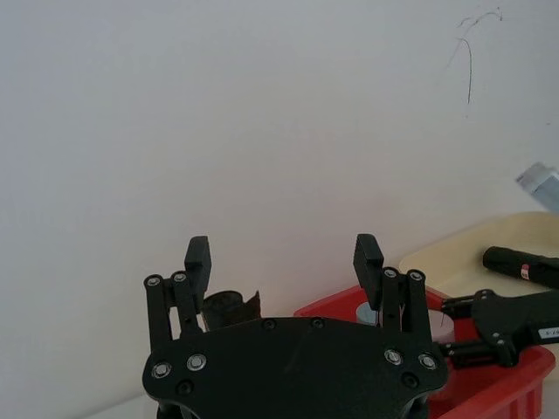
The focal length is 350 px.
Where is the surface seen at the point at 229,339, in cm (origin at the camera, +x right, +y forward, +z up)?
(-1.7, 11.9, -4.4)

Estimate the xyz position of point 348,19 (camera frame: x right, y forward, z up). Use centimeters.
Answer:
(10.0, 48.4, 27.2)

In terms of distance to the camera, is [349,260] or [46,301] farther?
[349,260]

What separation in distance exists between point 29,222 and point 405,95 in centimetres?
55.4

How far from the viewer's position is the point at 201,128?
426 mm

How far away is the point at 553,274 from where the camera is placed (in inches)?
22.60

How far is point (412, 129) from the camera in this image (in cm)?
58.3

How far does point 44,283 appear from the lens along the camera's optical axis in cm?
38.0

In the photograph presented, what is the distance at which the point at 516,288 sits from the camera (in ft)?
2.010

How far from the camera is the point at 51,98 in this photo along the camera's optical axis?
35.7cm

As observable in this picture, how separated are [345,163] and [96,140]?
34.3 cm

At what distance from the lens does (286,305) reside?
0.516 meters

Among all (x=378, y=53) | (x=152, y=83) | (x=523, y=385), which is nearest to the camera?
(x=523, y=385)

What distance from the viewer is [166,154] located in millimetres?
414

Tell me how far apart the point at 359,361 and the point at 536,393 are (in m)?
0.334

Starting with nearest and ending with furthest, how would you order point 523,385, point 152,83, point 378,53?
point 523,385 < point 152,83 < point 378,53

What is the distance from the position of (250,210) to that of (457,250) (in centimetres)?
42.4

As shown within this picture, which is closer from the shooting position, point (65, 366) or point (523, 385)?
point (523, 385)

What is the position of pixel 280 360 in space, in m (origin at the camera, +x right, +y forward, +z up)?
(0.001, 0.112, -0.049)

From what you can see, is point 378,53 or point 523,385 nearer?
point 523,385

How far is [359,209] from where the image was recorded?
0.561 meters

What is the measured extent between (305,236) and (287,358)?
41.0 centimetres

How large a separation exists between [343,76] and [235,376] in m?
0.477
